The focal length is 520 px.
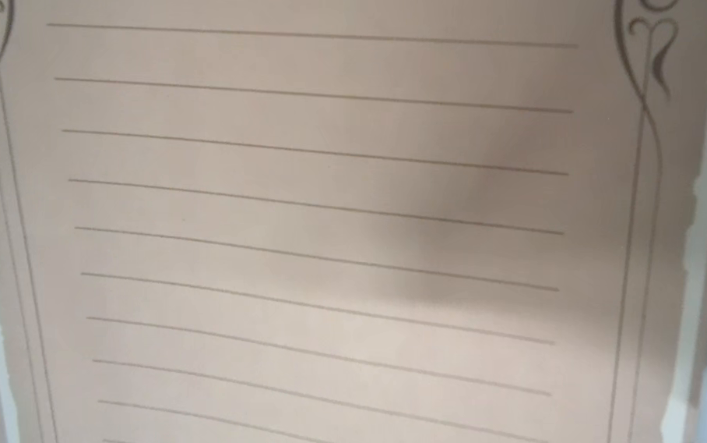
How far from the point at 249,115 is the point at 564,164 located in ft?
0.238

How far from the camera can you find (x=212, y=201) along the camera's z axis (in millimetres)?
140

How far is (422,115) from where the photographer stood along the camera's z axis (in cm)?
11.0

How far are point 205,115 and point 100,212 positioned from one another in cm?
4.4

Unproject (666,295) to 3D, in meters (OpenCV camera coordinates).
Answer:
(0.063, 0.014, 0.097)

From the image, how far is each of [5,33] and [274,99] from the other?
7.6 centimetres

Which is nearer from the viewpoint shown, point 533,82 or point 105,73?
point 533,82

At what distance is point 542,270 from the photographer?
0.107 m

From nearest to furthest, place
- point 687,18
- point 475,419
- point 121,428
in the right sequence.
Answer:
1. point 687,18
2. point 475,419
3. point 121,428

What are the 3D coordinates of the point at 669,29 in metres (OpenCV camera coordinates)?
(0.057, -0.032, 0.083)

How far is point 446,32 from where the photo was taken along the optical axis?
10.2cm

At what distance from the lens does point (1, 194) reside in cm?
16.9

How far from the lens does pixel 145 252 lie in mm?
154

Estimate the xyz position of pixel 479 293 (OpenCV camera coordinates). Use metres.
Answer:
(0.028, 0.015, 0.115)

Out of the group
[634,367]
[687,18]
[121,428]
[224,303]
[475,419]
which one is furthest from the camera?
[121,428]

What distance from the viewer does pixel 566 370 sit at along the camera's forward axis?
11.1 centimetres

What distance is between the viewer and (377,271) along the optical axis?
0.412ft

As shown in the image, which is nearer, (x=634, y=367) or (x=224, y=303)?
(x=634, y=367)

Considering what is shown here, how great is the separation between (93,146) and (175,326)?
0.158 feet

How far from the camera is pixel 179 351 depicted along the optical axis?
0.523ft

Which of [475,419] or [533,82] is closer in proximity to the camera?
[533,82]

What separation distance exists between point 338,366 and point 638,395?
0.233ft
